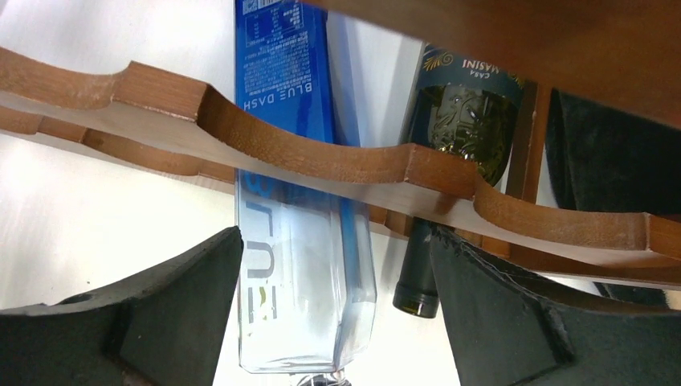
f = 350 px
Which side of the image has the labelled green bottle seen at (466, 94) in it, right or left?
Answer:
right
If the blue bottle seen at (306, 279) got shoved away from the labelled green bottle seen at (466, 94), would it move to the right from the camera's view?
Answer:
no
